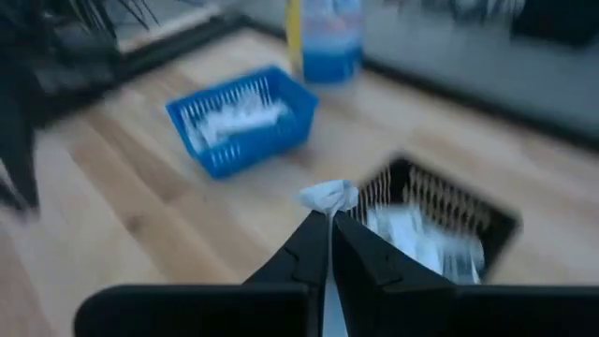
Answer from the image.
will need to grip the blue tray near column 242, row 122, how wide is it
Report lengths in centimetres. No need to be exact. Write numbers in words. Fifteen centimetres.
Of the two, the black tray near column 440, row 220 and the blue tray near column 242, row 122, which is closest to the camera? The black tray.
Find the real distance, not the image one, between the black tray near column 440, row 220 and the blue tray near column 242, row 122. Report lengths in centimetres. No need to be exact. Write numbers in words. Twenty-four centimetres.
